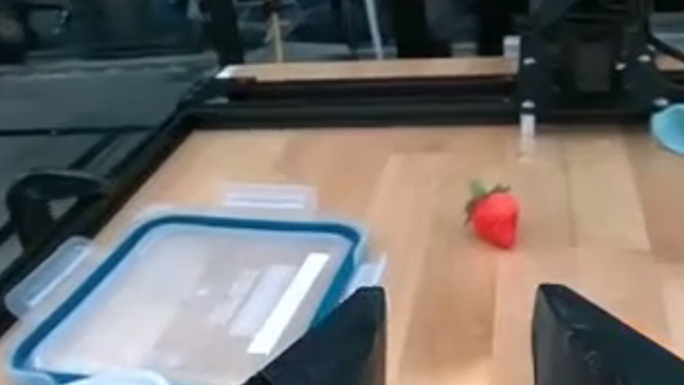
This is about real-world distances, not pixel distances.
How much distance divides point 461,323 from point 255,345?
11.3 cm

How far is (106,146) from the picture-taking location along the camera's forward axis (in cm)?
289.3

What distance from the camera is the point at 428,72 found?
74.1cm

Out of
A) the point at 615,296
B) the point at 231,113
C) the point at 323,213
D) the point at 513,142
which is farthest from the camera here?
the point at 231,113

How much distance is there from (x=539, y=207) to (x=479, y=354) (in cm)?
15.6

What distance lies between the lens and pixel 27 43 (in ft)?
12.189

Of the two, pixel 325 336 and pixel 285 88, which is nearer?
pixel 325 336

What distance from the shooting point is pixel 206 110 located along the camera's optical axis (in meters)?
0.685

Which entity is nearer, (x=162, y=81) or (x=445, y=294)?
(x=445, y=294)

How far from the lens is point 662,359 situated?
7.7 cm

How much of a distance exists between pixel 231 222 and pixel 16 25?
3.632m

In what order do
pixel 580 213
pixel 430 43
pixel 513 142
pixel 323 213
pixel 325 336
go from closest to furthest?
1. pixel 325 336
2. pixel 580 213
3. pixel 323 213
4. pixel 513 142
5. pixel 430 43

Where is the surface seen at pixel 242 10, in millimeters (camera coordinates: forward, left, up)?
(2652, 354, 659)

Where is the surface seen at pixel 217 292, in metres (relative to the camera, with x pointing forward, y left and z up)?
(0.443, 0.074, -0.060)

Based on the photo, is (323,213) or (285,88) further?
(285,88)

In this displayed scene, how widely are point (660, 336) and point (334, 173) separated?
286mm

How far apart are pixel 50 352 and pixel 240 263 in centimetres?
11.9

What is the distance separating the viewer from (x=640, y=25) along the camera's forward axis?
1.852 feet

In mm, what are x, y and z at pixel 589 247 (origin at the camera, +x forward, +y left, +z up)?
(443, -155, -34)

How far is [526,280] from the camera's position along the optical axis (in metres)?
0.424

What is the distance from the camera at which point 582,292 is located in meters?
0.406

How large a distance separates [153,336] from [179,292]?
0.040m

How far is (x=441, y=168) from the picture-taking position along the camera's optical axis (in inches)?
22.13
